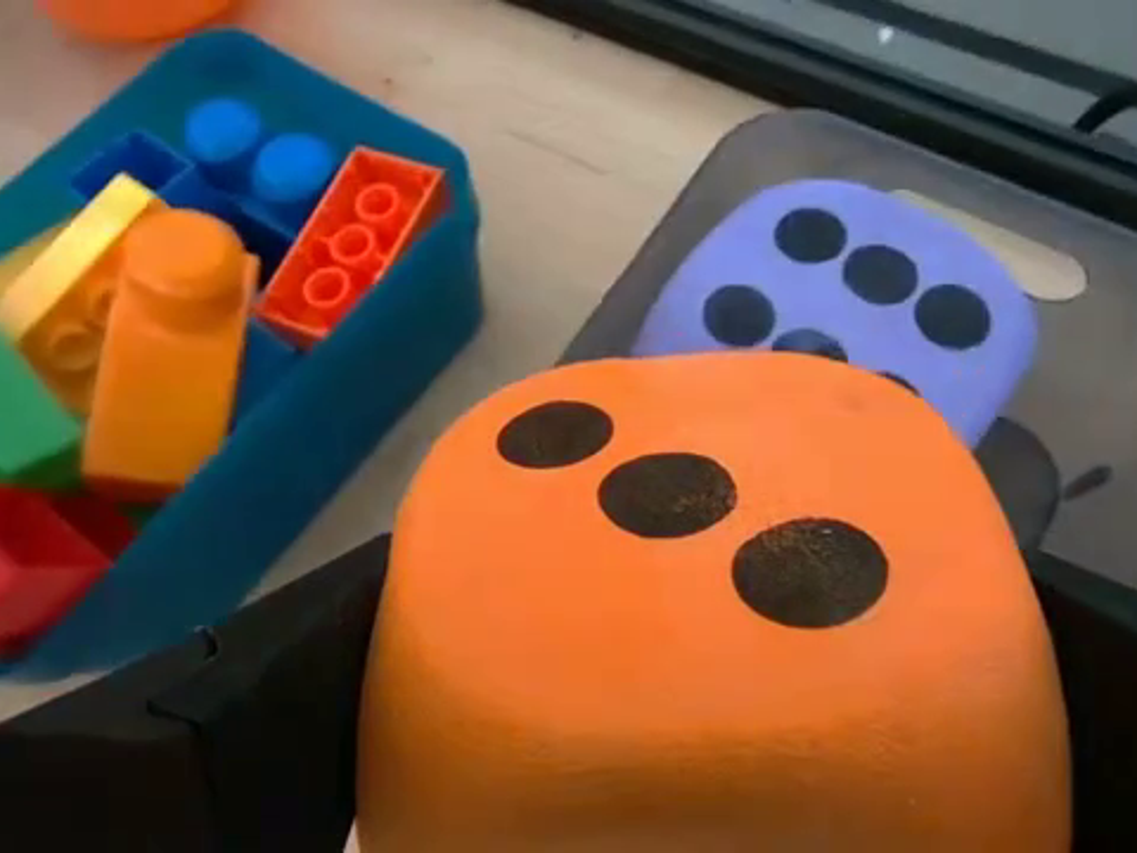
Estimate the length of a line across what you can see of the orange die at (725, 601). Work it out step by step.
Actual size: about 6.7 cm
Edge pixels: (382, 601), (1036, 601)
Size in the image = 1036 - 382 = 654 px
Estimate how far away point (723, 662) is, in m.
0.068
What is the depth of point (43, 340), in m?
0.208
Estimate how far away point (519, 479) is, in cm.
8.8
